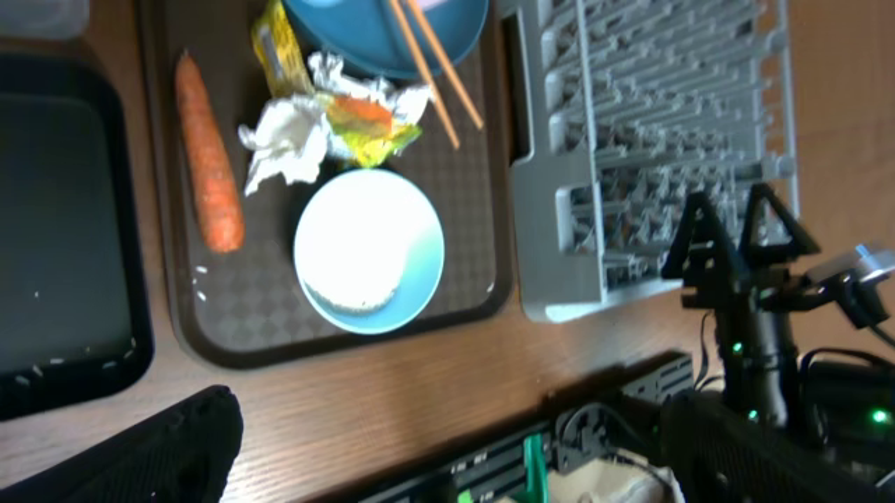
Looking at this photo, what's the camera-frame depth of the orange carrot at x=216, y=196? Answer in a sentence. The distance between the lens and the orange carrot at x=216, y=196 is 29.1 cm.
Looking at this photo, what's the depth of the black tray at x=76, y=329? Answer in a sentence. The distance between the lens and the black tray at x=76, y=329 is 27.0 cm.
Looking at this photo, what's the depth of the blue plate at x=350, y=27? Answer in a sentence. The distance between the lens and the blue plate at x=350, y=27 is 37.2 cm.
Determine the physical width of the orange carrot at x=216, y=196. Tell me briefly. Measured across, the orange carrot at x=216, y=196 comes to 2.2 cm.
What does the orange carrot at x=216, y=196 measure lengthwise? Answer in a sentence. In the real world, the longest dimension of the orange carrot at x=216, y=196 is about 13.1 cm.
